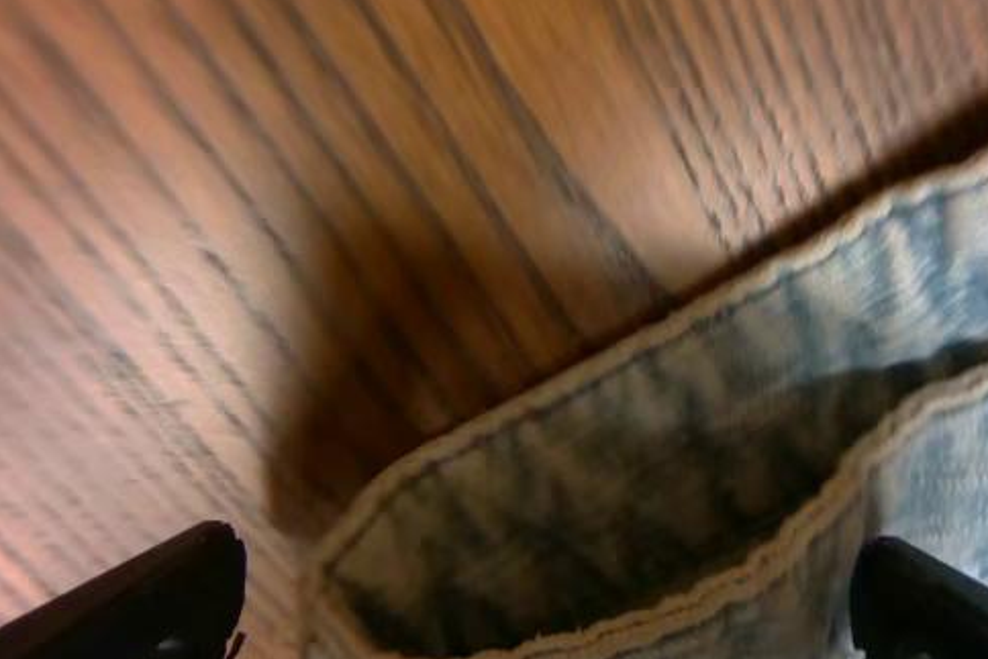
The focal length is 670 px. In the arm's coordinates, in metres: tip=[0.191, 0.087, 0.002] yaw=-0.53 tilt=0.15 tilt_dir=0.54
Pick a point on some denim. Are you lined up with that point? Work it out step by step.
Denim: pixel (607, 545)
Spot straight below the gripper: (542, 514)
Offset right in the picture: about 0.011 m
Offset up in the picture: about -0.006 m
Picture right, in the arm's axes = (cos(yaw), sin(yaw)) = (cos(-0.53), sin(-0.53)) = (0.863, -0.506)
Picture up, in the arm's axes = (-sin(yaw), cos(yaw)) = (0.506, 0.863)
Move = offset right * picture right + offset up * picture up = 0.011 * (0.863, -0.506) + (-0.006) * (0.506, 0.863) = (0.006, -0.011) m
Goal = tip + move = (0.191, 0.087) + (0.006, -0.011) = (0.197, 0.076) m
Distance to move = sqrt(0.006^2 + (-0.011)^2) = 0.013 m
Lined up (within 0.02 m)? 0.013 < 0.02, so yes
